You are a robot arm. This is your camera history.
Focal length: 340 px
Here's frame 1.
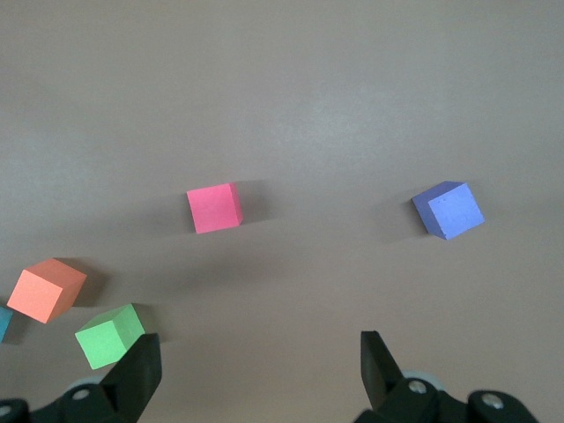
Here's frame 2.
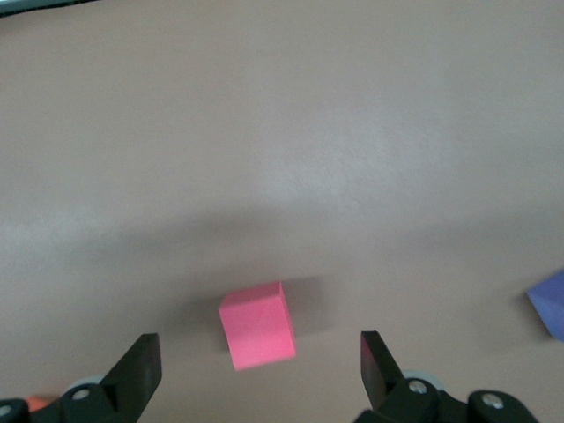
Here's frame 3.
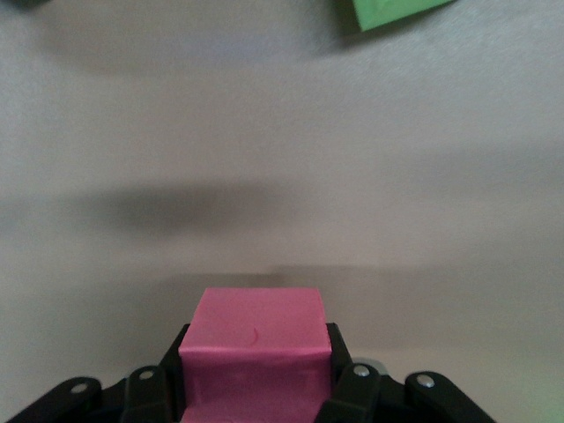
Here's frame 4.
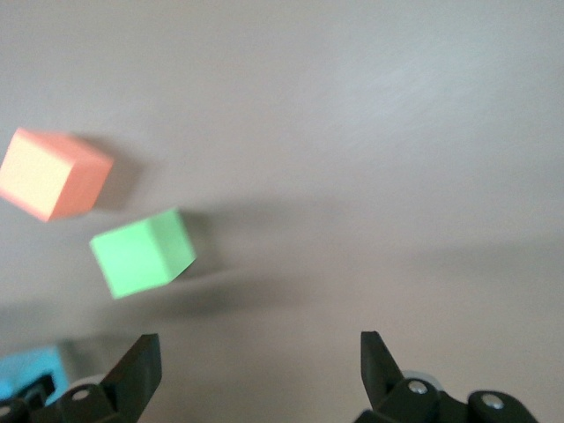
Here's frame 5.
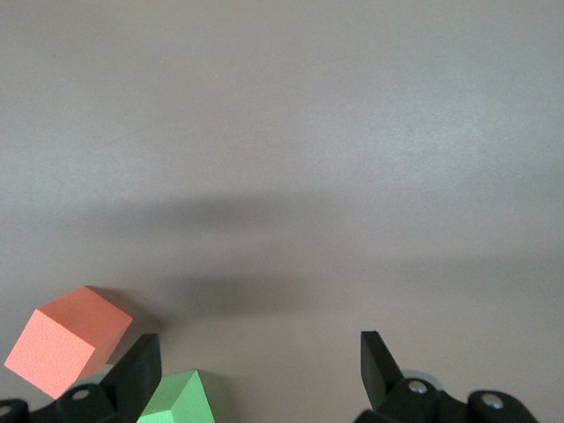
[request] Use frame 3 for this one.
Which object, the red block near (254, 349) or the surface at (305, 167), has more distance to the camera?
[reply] surface at (305, 167)
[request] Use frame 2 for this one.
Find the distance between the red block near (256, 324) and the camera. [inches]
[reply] 12
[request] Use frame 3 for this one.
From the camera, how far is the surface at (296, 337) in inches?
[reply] 5
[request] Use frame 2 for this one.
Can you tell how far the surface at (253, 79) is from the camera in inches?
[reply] 14
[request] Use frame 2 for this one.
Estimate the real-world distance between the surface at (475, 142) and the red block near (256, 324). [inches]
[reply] 12
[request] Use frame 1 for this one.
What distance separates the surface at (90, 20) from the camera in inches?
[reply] 19
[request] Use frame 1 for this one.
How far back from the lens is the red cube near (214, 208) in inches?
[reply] 18
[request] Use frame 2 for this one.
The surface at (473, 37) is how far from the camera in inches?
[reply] 14
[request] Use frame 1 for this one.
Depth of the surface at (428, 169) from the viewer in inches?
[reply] 20
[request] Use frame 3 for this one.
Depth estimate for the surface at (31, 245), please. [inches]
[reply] 9
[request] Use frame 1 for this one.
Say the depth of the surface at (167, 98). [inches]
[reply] 20
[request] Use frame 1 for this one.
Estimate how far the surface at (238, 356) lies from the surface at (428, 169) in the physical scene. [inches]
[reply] 16
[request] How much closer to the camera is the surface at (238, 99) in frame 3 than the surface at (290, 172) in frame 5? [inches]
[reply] 4
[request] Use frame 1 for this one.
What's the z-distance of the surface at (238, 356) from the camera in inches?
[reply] 22
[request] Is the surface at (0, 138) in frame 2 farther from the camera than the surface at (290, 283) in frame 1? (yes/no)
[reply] no
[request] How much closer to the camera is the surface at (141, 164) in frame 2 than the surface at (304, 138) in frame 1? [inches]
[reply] 5
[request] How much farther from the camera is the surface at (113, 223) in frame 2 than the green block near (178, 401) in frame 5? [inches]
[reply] 3
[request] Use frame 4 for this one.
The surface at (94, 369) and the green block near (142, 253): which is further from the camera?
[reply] surface at (94, 369)
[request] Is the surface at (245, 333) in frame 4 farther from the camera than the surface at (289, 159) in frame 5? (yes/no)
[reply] yes
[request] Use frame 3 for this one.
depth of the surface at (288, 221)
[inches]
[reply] 9
